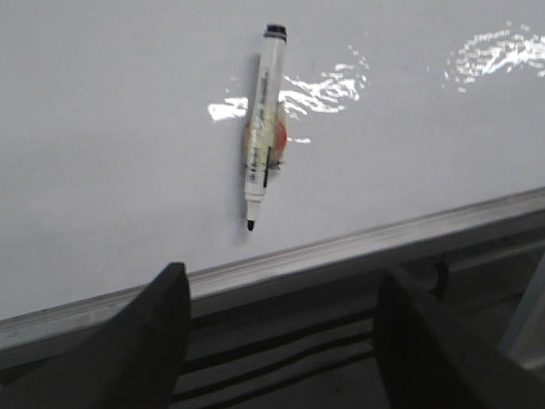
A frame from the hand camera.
**Question:** How big is the gap between the gripper tips and the marker?
**Answer:** 7.6 inches

